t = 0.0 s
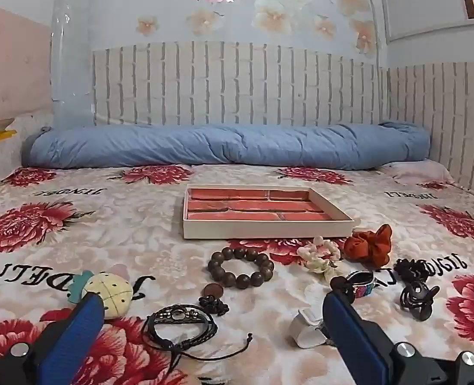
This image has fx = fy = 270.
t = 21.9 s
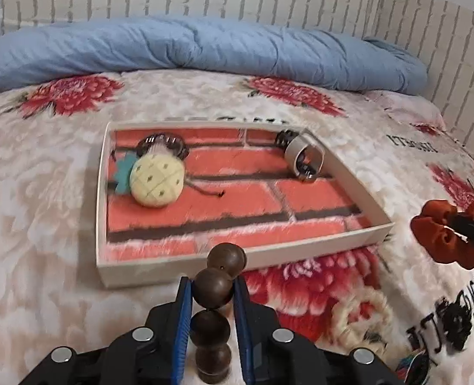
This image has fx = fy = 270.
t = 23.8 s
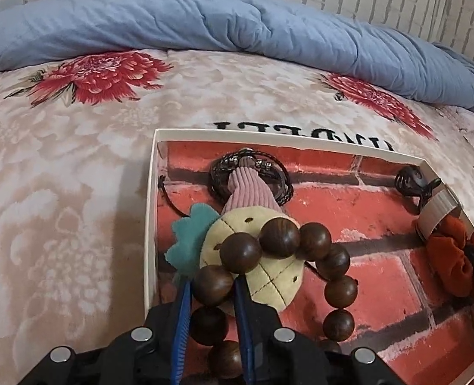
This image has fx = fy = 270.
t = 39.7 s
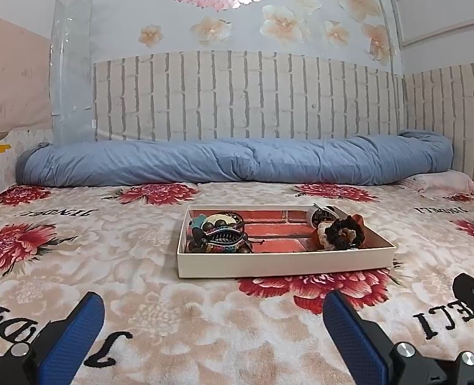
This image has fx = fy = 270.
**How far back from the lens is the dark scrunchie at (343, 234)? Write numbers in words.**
Thirty-nine centimetres

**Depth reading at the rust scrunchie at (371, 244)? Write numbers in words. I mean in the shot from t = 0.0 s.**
Forty-one centimetres

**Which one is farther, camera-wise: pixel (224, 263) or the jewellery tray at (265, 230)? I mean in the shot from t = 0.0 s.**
The jewellery tray at (265, 230)

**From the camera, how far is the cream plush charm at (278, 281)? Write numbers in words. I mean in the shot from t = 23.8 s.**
Twelve centimetres

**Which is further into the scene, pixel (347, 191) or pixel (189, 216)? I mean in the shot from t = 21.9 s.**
Pixel (347, 191)

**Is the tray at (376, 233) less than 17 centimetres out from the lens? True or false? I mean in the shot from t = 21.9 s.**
False

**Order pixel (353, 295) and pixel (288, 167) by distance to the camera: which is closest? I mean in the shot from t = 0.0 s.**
Pixel (353, 295)

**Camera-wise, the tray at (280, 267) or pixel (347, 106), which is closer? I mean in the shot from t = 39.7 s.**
The tray at (280, 267)

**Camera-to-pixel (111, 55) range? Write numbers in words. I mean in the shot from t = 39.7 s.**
One hundred twenty centimetres

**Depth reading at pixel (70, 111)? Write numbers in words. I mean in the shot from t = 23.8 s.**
Twenty-seven centimetres

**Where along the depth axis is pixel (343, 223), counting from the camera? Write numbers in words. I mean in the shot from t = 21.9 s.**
Thirty-two centimetres

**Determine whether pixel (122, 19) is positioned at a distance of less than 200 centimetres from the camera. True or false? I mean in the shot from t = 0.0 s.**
True

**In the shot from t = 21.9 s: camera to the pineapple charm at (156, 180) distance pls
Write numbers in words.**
Twenty-five centimetres

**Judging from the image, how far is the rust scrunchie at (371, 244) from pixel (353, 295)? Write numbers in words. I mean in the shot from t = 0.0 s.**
Fourteen centimetres

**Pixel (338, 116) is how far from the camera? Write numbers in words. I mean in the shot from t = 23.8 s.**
Thirty-eight centimetres

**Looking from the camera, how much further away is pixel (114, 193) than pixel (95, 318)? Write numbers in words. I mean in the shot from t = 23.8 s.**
Seven centimetres

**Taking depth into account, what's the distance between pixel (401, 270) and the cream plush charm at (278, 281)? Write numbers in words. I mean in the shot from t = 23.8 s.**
Fourteen centimetres

